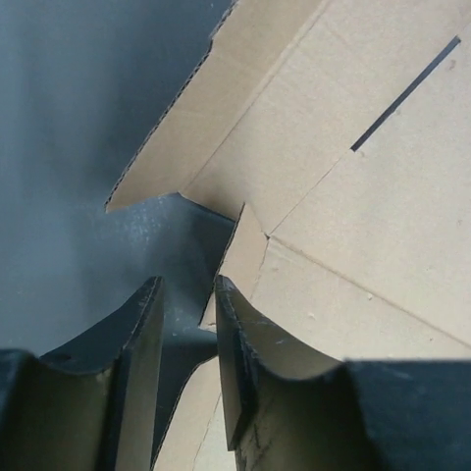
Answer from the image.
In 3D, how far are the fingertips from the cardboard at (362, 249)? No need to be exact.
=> The distance from the fingertips to the cardboard at (362, 249) is 120 millimetres.
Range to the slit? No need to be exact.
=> Looking through the camera, the slit is about 165 millimetres away.
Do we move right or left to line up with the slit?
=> Horizontally, the slit is offset from the gripper to the right.
